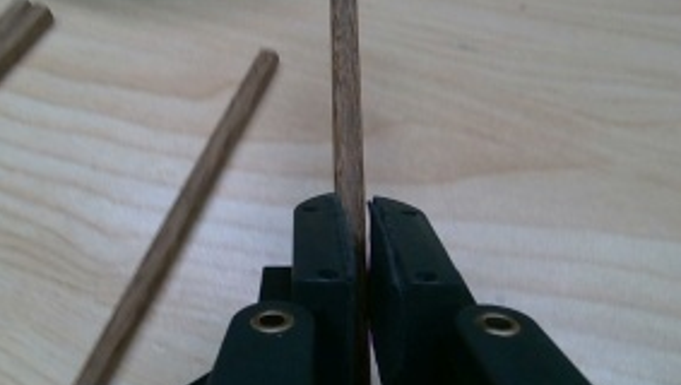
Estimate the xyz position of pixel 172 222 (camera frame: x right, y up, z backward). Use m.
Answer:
(-0.046, -0.008, -0.140)

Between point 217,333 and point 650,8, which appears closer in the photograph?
point 217,333

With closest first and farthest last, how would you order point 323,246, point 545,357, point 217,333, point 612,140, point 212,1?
point 545,357 < point 323,246 < point 217,333 < point 612,140 < point 212,1

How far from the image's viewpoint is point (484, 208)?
153mm

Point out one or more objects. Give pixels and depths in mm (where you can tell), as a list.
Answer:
- single stick (191, 203): 144 mm
- thin brown wooden stick (345, 80)

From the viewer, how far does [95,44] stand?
182mm

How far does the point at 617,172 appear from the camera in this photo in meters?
0.164

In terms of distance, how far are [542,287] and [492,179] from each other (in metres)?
0.036

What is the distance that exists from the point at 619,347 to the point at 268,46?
0.142 m

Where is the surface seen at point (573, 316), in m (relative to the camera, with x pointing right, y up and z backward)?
(0.060, -0.032, -0.136)

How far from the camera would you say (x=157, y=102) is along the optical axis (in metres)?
0.169

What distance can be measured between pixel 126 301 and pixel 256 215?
4.1cm

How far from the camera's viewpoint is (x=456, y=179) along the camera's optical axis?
0.159 m

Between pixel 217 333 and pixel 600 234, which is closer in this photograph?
pixel 217 333

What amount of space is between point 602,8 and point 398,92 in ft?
0.313

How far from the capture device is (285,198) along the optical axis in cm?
15.1

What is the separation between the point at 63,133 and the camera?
0.521ft

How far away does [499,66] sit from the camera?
0.188 m
